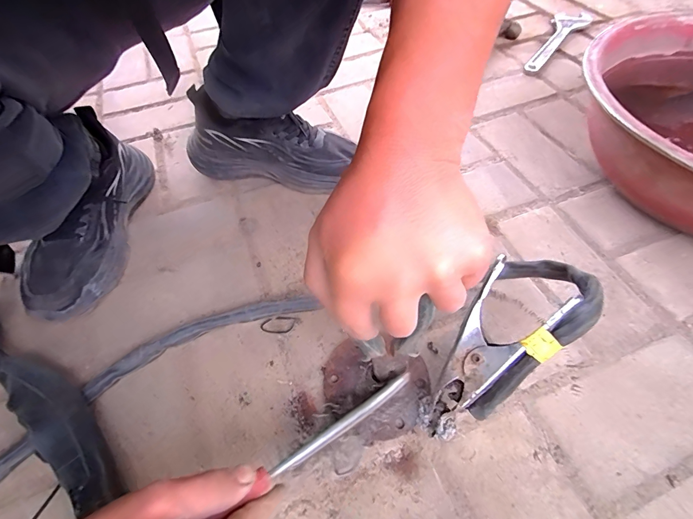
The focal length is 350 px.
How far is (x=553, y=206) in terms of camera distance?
0.477m

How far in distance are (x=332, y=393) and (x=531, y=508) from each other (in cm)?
19.0

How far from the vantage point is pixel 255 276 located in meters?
0.435

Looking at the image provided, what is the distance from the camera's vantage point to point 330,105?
646 millimetres

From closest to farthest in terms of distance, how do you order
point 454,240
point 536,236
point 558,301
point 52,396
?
point 454,240
point 52,396
point 558,301
point 536,236

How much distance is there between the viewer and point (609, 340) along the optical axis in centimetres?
36.9

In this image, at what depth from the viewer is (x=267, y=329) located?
394 mm

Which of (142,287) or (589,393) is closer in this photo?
(589,393)

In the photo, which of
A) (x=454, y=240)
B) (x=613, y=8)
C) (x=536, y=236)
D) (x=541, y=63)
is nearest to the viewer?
(x=454, y=240)

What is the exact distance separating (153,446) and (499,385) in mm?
319

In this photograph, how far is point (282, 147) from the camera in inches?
18.63

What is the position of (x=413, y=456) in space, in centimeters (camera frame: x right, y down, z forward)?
(6.0, 17.6, 31.4)

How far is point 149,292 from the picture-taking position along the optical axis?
1.403ft

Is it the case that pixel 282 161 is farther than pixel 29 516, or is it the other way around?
pixel 282 161

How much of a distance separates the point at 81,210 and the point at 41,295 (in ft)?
0.335

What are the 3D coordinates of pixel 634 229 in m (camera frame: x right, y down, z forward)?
(0.369, -0.038, 0.450)

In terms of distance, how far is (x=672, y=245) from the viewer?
0.433 metres

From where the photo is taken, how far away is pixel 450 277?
0.175 meters

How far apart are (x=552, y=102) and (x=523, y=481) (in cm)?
59.3

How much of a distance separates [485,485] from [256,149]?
45.8 cm

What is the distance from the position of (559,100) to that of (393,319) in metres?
0.626

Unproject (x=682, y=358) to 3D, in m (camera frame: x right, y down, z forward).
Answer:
(0.339, 0.100, 0.354)

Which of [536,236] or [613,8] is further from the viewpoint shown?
[613,8]
